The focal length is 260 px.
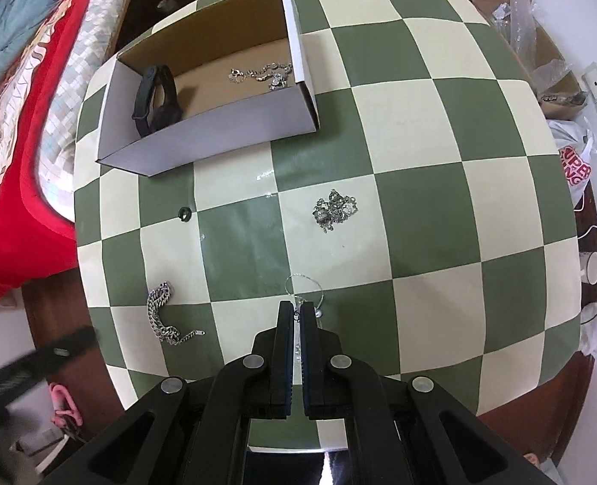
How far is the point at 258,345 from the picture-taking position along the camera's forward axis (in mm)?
91

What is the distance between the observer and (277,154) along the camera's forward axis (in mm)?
206

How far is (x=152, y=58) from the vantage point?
18.8 centimetres

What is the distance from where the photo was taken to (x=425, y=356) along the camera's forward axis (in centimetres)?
18.1

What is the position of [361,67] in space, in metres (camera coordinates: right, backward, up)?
(0.056, -0.191, 0.154)

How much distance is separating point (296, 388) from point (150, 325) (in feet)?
0.530

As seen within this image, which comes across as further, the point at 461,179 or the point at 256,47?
the point at 256,47

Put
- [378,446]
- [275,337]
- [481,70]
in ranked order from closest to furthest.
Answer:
1. [378,446]
2. [275,337]
3. [481,70]

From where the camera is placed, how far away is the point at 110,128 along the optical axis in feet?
0.576

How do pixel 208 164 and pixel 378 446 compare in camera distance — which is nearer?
pixel 378 446

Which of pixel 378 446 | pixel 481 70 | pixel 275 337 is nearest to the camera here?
pixel 378 446

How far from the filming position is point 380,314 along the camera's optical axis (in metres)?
0.190

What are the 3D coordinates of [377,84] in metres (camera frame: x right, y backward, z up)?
(0.067, -0.188, 0.135)

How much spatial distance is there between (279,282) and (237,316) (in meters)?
0.049

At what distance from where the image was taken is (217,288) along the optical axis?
218 millimetres

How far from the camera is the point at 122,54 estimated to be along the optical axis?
0.543 feet

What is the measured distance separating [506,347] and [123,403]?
17.84 inches

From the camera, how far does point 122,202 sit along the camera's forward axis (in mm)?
243

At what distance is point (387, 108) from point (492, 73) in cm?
13.0

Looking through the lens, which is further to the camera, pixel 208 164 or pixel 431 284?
pixel 208 164

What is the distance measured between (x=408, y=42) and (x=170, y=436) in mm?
305

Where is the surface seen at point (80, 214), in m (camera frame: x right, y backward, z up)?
(-0.292, -0.263, 0.038)

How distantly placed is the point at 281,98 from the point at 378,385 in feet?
0.508
